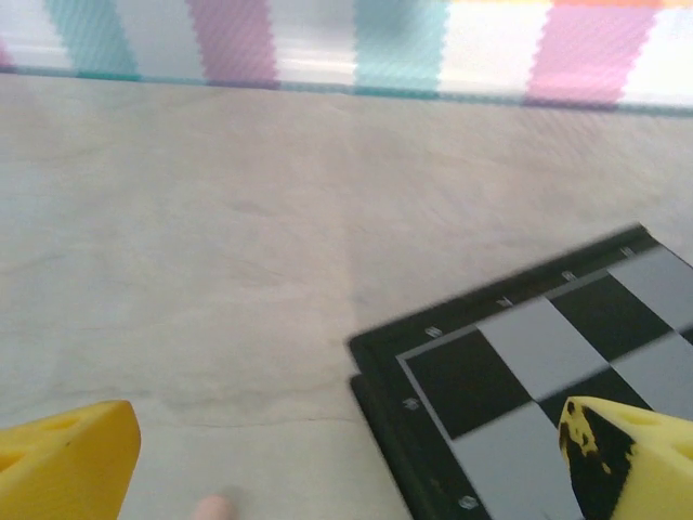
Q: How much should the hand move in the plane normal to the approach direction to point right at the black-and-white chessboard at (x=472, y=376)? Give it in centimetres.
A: right by 5.4 cm, then down by 5.0 cm
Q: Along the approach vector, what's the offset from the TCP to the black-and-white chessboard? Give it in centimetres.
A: about 7.2 cm
